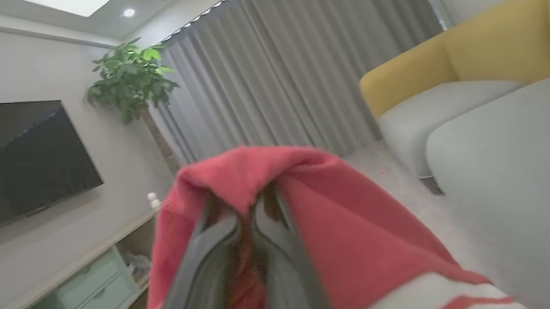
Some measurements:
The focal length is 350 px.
Measured from the camera, the spot at pixel (304,125) is 3.7 meters away.
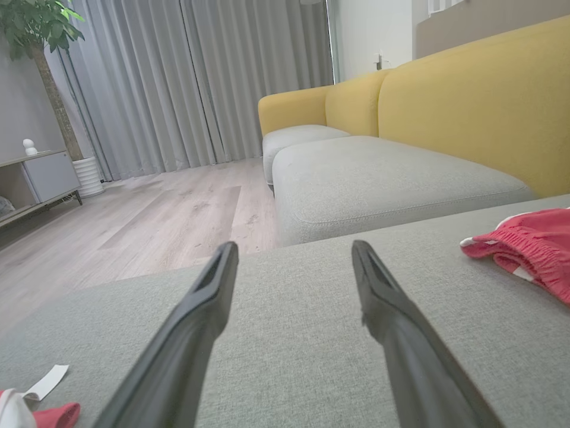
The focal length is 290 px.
Measured from the camera, the spot at pixel (563,267) is 0.2 meters away.
